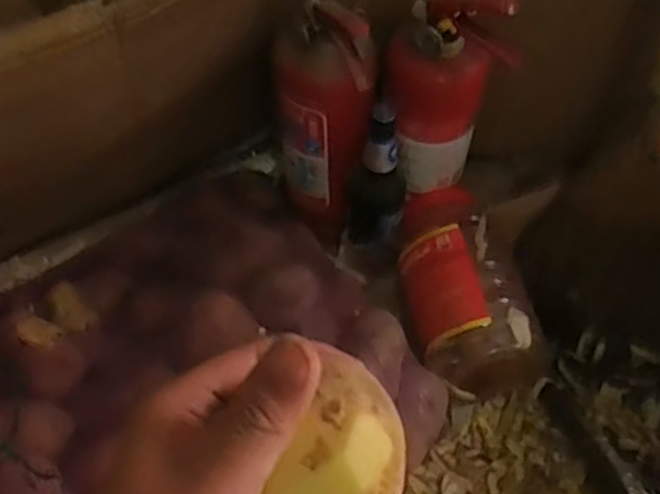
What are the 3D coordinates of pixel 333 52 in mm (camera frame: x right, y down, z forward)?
(4, -206, 751)

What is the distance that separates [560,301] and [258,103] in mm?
468

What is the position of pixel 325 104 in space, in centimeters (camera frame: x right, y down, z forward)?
(-0.5, -15.8, 78.5)

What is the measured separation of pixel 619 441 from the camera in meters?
0.782

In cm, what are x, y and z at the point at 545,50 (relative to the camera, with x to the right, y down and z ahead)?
(27.6, -25.2, 91.4)

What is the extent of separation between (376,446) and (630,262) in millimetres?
706

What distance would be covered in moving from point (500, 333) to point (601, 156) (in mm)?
308

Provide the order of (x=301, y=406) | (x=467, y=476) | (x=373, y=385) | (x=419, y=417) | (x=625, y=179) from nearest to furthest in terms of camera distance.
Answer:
(x=301, y=406) < (x=373, y=385) < (x=419, y=417) < (x=467, y=476) < (x=625, y=179)

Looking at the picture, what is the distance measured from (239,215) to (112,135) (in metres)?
0.168

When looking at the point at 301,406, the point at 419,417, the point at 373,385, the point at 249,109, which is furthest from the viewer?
the point at 249,109

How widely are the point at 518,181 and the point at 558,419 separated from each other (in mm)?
359

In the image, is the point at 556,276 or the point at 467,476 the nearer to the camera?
the point at 467,476

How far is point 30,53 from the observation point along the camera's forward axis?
59.5cm

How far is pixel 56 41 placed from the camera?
0.605 metres

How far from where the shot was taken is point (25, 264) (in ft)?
2.867

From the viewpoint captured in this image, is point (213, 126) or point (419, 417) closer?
point (419, 417)

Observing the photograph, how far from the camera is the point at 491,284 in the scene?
80.8cm

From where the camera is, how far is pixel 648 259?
83.7 cm

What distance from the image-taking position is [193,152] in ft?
3.018

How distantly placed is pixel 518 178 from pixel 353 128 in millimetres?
326

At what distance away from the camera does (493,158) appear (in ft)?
3.350

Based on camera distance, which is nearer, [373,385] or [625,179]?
[373,385]

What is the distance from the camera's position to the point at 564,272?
0.905 metres
